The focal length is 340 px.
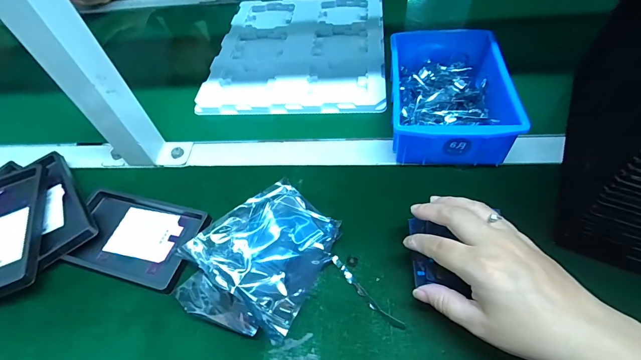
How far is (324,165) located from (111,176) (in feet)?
0.91

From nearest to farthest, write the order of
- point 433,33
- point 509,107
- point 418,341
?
1. point 418,341
2. point 509,107
3. point 433,33

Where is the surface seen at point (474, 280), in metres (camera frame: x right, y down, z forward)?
(0.104, 0.067, 0.227)

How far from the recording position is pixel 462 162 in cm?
38.8

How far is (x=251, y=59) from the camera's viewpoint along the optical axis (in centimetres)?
56.9

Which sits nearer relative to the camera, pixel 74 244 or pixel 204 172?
pixel 74 244

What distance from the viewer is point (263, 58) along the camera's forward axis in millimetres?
569

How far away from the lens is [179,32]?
1253 millimetres

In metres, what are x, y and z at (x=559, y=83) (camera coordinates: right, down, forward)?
(0.355, -0.144, 0.500)

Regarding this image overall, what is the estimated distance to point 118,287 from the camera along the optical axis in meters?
0.34

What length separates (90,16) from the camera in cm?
76.2

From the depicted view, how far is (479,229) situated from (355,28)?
0.46 m

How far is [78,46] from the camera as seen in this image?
1.069ft

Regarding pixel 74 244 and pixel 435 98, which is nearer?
pixel 74 244

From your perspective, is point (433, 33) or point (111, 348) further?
point (433, 33)

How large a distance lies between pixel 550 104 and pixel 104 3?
0.93 meters

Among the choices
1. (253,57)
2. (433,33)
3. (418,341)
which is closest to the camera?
(418,341)

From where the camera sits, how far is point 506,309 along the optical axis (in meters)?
0.21

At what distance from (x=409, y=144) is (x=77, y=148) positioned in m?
0.46

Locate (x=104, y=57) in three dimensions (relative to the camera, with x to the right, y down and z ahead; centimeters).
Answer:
(-22.8, -12.9, 35.5)

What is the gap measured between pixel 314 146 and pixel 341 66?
0.17 metres

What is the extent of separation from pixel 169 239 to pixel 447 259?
28.9cm

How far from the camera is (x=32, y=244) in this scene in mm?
351
